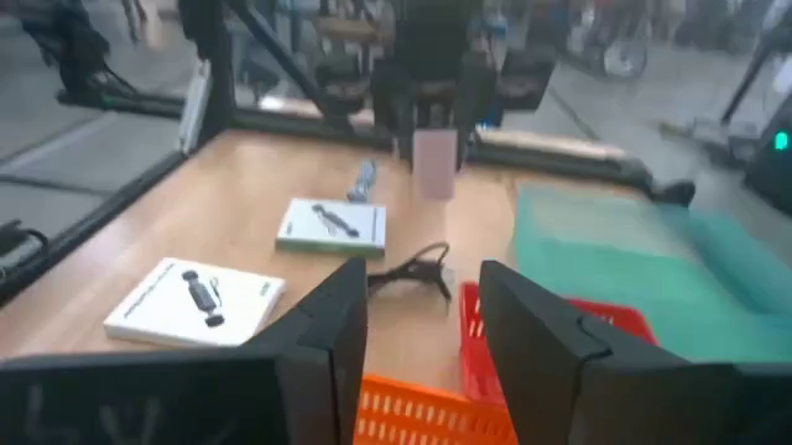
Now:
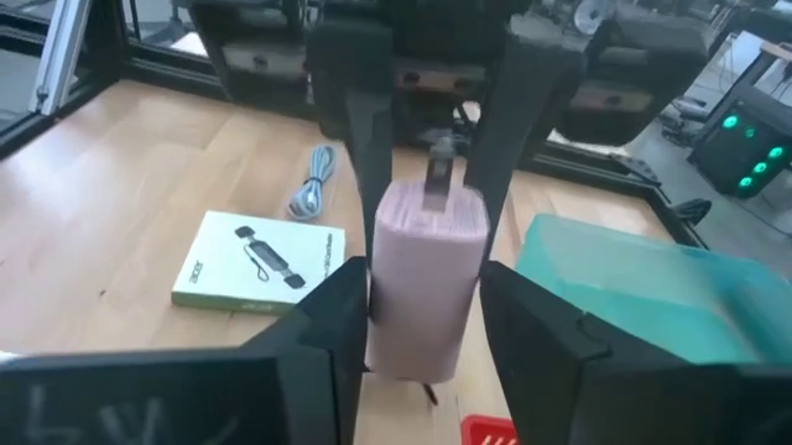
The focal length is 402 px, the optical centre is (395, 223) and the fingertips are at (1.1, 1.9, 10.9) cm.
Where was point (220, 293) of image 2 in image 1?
[307, 238]
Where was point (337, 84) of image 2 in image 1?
[386, 94]
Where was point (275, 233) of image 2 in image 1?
[338, 208]
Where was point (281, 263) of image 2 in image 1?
[343, 225]
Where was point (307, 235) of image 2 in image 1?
[360, 209]
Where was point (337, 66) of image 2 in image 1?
[386, 84]
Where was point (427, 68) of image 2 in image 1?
[426, 84]
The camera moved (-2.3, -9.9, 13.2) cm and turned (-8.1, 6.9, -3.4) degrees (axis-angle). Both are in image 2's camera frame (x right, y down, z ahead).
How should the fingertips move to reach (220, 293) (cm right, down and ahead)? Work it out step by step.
Match in image 1: (307, 238)
Lens distortion: small
Corrected for the turn = (307, 238) rotated by (8.1, -6.9, 3.4) degrees = (255, 174)
Shift in y = 174 − 293 = -119 px
Pixels from centre = 174 − 223 = -49 px
Depth = (focal length × move down − pixels from centre × move ahead) / shift = (402 × (-9.9) − (-49) × 13.2) / (-119) = (-3979.8 − (-646.8)) / (-119) = -3333 / (-119) = 28.0 cm
Right of the camera = (x − centre x) × depth / focal length = (220 − 395) × 28.0 / 402 = -12.2 cm
Down from the camera = (y − centre y) × depth / focal length = (293 − 223) × 28.0 / 402 = 4.9 cm
From the fingertips = (right, down, depth) − fingertips = (-12.2, 4.9, 28.0) − (1.1, 1.9, 10.9) = (-13.3, 3.0, 17.1) cm
Is that point where the fingertips would close? no
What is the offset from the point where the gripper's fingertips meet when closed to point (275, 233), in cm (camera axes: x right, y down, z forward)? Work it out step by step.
Match in image 1: (338, 208)
Lens distortion: small
Corrected for the turn = (338, 208) rotated by (8.1, -6.9, 3.4) degrees = (289, 144)
Shift in y = 144 − 233 = -89 px
Pixels from centre = 144 − 223 = -79 px
Depth = (focal length × move down − pixels from centre × move ahead) / shift = (402 × (-9.9) − (-79) × 13.2) / (-89) = (-3979.8 − (-1042.8)) / (-89) = -2937 / (-89) = 33.0 cm
Right of the camera = (x − centre x) × depth / focal length = (275 − 395) × 33.0 / 402 = -9.9 cm
Down from the camera = (y − centre y) × depth / focal length = (233 − 223) × 33.0 / 402 = 0.8 cm
From the fingertips = (right, down, depth) − fingertips = (-9.9, 0.8, 33.0) − (1.1, 1.9, 10.9) = (-11.0, -1.1, 22.1) cm
Is that point where the fingertips would close? no
